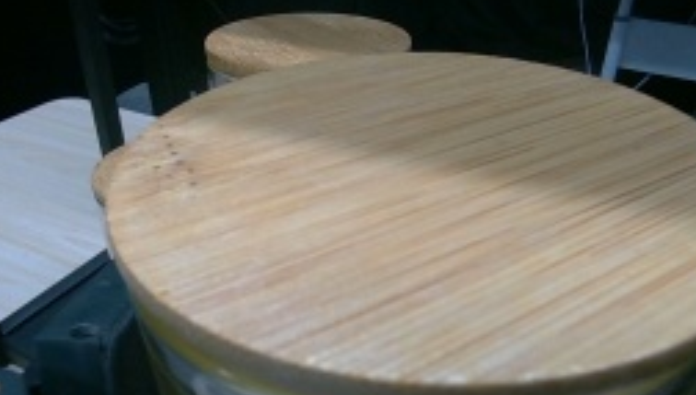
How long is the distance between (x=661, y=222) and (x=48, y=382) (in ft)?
0.232

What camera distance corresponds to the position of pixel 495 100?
91mm

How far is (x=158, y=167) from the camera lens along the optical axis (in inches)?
2.90

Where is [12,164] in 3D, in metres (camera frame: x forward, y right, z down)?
(0.482, -0.271, -0.027)

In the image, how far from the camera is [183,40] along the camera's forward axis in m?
1.631

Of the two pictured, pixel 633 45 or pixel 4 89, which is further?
pixel 633 45

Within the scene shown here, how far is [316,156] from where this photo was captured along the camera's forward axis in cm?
7.6

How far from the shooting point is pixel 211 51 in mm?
190

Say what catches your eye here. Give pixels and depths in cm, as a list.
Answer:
- round bamboo lid (437,214): 6.5 cm

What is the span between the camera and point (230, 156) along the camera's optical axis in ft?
0.250

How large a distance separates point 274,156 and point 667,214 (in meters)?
0.046

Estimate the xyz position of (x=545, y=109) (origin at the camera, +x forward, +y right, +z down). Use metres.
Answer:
(0.088, 0.029, -0.013)

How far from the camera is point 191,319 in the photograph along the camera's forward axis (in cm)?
5.2

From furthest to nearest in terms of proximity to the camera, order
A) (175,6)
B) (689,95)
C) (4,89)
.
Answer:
1. (689,95)
2. (175,6)
3. (4,89)

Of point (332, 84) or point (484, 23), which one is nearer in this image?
point (332, 84)

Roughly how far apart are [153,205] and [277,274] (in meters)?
0.019

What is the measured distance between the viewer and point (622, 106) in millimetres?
89
